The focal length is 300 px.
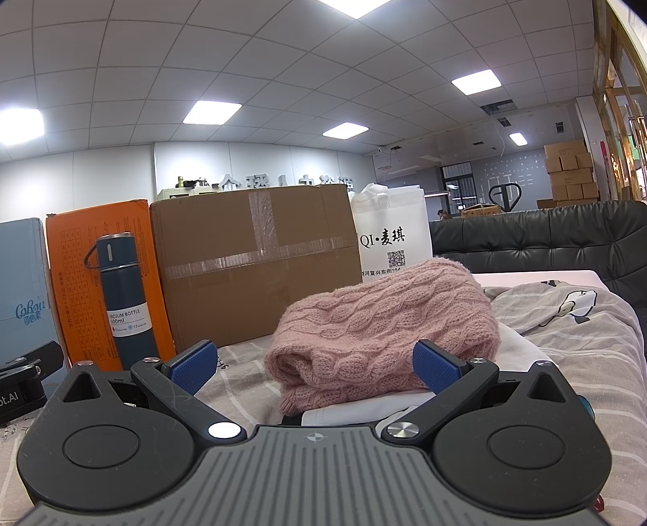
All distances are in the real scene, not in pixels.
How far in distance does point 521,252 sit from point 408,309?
148.7cm

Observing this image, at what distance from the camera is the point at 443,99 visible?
346.3 cm

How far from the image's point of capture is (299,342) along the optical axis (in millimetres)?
240

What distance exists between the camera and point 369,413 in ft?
0.660

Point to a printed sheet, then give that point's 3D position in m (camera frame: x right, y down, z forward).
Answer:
[567, 345], at (0.266, 0.087, 0.240)

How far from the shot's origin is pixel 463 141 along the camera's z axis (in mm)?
5099

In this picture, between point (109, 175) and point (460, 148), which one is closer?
point (109, 175)

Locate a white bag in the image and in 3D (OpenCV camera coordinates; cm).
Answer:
[393, 239], at (17.6, -6.0, 75.3)

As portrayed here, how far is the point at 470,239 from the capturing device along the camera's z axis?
5.376 feet

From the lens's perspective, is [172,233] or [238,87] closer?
[172,233]

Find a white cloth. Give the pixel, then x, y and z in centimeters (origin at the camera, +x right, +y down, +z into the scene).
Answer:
[352, 414], at (2.2, 11.0, 20.2)

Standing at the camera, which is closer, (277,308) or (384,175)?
(277,308)

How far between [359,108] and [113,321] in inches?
160.69

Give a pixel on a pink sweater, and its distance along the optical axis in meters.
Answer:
(384,337), 0.244 meters

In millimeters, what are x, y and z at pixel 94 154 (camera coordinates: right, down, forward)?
(-2914, -1418, 2884)

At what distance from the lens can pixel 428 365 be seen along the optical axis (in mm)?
107

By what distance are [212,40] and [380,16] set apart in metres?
1.357

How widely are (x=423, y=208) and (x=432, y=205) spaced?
525.0 cm

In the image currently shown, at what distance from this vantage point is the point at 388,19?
1848mm

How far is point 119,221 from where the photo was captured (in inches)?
16.34

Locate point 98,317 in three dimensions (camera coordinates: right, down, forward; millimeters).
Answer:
(-365, 87, 388)
